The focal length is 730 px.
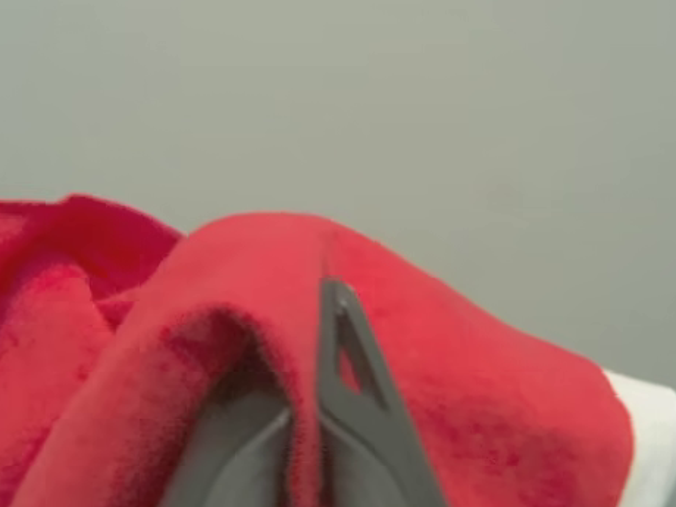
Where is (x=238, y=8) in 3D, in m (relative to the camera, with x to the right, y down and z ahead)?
(-0.079, -0.195, 0.565)

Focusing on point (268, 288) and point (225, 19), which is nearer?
point (268, 288)

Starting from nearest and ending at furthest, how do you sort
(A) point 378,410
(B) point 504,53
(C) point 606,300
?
(A) point 378,410
(B) point 504,53
(C) point 606,300

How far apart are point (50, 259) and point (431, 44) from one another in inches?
18.17

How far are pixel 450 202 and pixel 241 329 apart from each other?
52.5 cm

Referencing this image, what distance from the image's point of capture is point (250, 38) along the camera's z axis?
574 mm

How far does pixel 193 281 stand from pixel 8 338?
0.059 metres

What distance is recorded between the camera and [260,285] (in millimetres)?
95

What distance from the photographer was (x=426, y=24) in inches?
21.53

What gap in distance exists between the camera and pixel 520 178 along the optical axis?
0.584m

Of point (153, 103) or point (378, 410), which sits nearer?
point (378, 410)

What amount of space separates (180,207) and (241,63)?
14.7 centimetres

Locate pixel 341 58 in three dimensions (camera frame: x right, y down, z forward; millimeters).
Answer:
(2, -154, 569)

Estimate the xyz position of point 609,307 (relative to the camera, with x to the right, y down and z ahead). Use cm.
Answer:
(22.2, 4.5, 61.3)

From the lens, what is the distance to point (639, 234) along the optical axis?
1.918 feet

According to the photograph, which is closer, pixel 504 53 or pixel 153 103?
pixel 504 53

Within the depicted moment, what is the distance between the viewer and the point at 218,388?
0.090m

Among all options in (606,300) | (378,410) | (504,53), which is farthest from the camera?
(606,300)

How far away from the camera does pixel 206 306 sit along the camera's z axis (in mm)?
89

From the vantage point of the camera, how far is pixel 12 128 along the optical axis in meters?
0.650

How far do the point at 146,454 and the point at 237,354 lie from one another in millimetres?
17

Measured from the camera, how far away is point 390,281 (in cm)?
12.6
